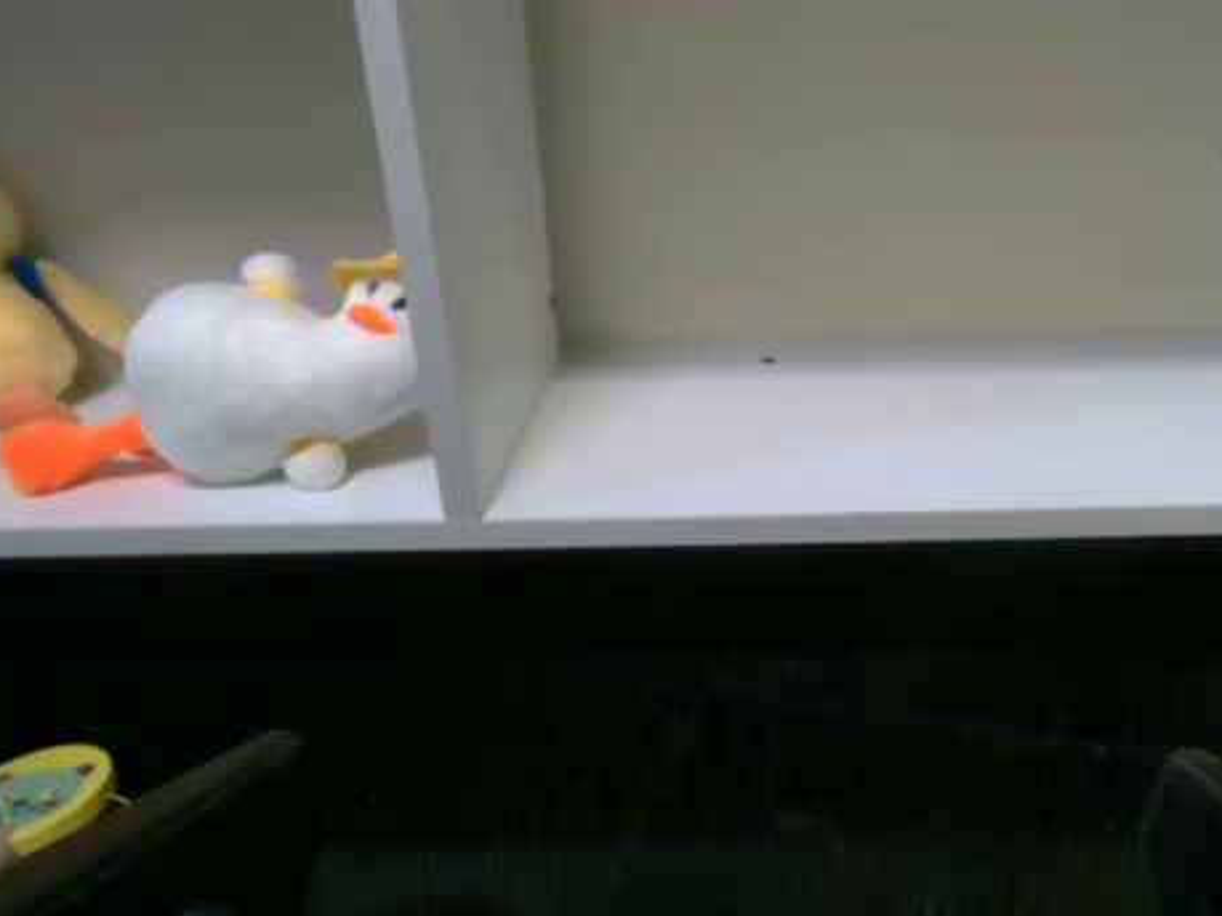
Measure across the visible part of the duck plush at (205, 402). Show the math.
True size ≈ 7.5 cm
Endpoints: (204, 284), (207, 484)
Size in the image = sqrt((207 - 204)^2 + (484 - 284)^2) = 200 px
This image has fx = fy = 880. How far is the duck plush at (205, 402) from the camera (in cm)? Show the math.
Depth = focal length * true size / size in the image = 880 * 7.5 / 200 = 33.0 cm
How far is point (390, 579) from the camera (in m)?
0.450
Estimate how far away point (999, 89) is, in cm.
41.4
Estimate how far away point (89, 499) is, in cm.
33.3
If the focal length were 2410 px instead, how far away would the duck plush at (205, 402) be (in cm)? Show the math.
Depth = focal length * true size / size in the image = 2410 * 7.5 / 200 = 90.4 cm
